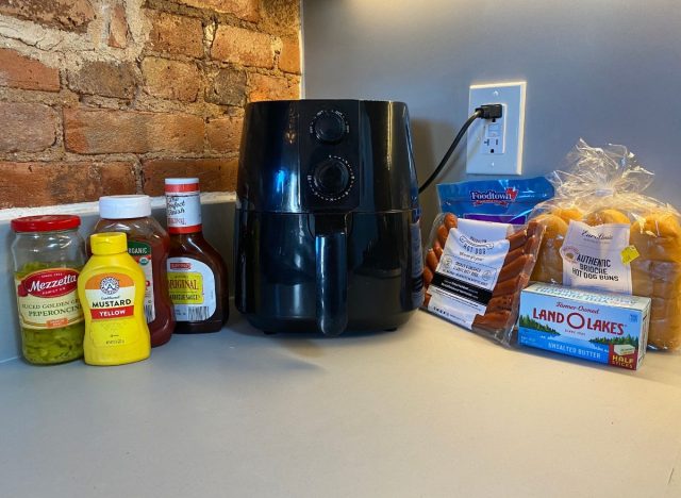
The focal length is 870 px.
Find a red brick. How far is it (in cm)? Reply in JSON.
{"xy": [131, 131], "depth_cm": 116.9}
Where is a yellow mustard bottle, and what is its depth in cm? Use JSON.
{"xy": [113, 303], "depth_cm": 102.3}
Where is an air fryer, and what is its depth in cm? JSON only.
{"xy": [328, 217], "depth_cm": 105.4}
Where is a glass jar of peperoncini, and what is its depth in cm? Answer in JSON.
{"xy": [49, 286], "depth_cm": 101.5}
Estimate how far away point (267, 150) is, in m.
1.075
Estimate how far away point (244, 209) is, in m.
1.104
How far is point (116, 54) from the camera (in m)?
1.143
